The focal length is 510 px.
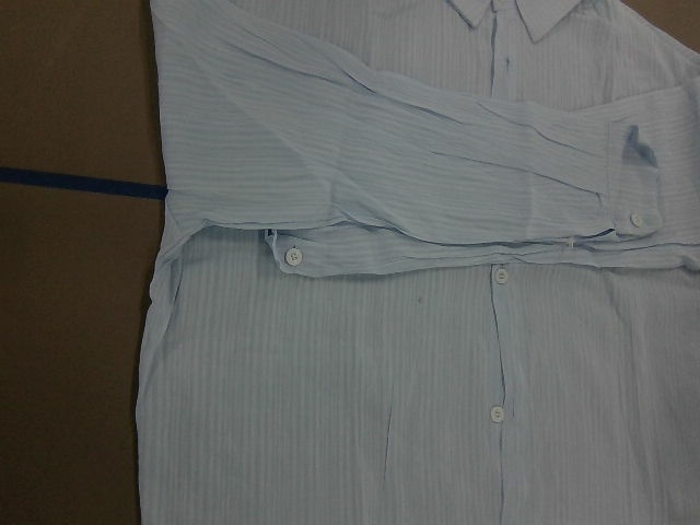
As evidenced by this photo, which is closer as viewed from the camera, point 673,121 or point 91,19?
point 91,19

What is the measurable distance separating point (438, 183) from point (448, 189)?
11 mm

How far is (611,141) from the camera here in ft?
1.548

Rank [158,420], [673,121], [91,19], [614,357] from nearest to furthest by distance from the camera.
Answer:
[158,420] < [91,19] < [614,357] < [673,121]

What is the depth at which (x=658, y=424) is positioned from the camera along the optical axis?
1.451 feet

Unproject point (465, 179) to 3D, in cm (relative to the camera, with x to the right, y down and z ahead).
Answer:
(9.5, -7.1, 42.2)

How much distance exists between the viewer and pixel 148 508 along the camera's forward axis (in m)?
0.323

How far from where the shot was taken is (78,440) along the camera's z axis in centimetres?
31.8

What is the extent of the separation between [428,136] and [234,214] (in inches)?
6.75

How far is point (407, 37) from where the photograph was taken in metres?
0.427

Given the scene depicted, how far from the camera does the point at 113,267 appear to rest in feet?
1.105

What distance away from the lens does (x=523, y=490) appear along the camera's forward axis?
0.398 metres

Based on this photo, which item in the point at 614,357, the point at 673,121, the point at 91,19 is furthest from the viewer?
the point at 673,121

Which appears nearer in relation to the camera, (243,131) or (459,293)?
(243,131)

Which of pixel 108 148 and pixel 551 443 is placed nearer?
pixel 108 148

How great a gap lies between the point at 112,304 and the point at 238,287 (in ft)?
0.270

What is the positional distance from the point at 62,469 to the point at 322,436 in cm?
16.5

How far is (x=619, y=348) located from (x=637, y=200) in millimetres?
138

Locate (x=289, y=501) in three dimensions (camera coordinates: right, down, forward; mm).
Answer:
(-42, 162, 348)

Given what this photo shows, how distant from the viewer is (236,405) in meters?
0.347

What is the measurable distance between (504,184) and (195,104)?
0.839 feet

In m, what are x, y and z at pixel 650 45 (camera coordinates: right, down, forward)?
(0.300, -0.221, 0.507)

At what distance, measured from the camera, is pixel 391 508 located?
36.8 cm
